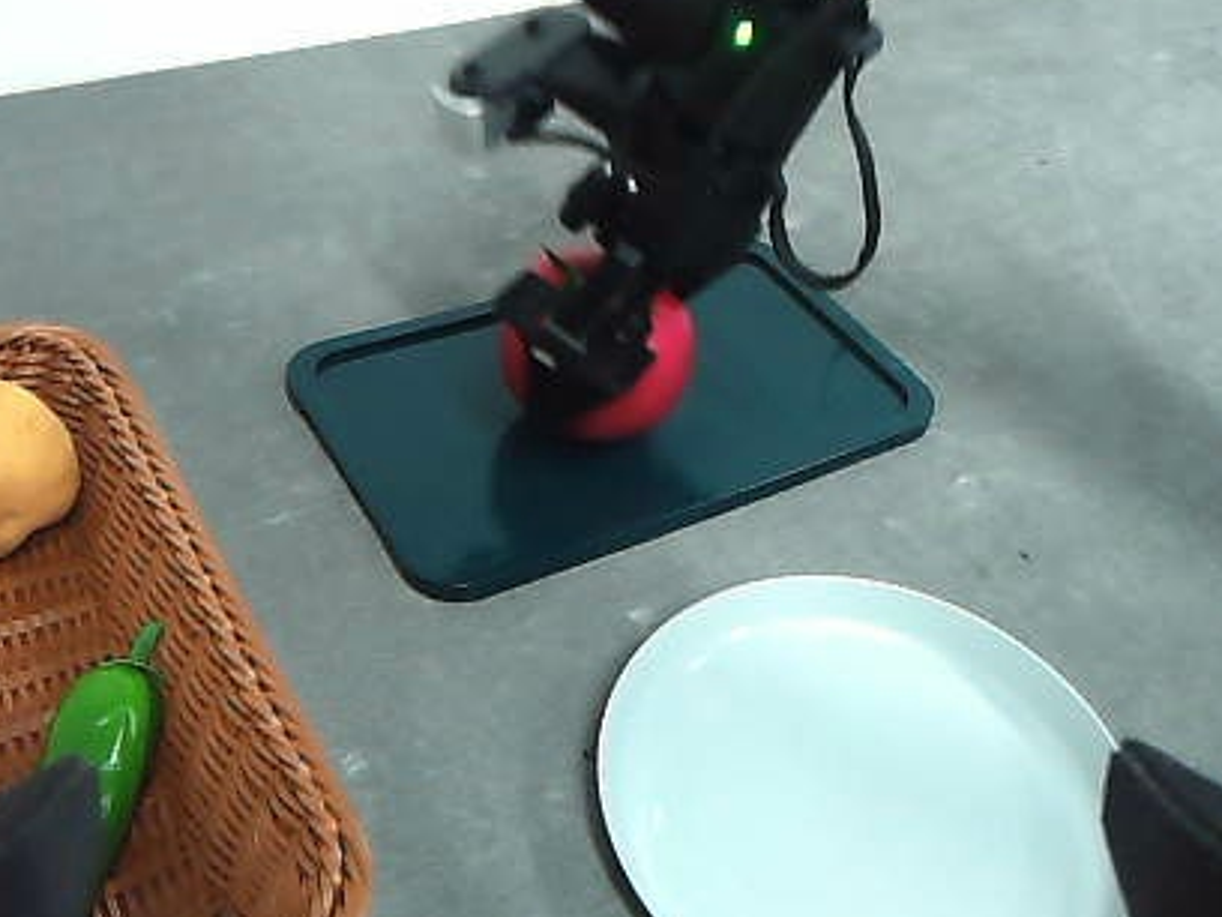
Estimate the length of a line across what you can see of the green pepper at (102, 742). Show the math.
Actual size: about 3.1 cm
Opposite edges: (50, 727), (151, 756)
Apparent size = sqrt((151 - 50)^2 + (756 - 727)^2) = 105 px
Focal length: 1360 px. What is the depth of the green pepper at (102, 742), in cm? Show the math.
Distance from the camera = focal length * actual size / apparent size = 1360 * 3.1 / 105 = 40.2 cm
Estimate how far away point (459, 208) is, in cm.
72.5
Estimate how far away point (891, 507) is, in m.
0.587
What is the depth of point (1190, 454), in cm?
63.4
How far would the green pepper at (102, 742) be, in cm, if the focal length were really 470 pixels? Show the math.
Distance from the camera = focal length * actual size / apparent size = 470 * 3.1 / 105 = 13.9 cm
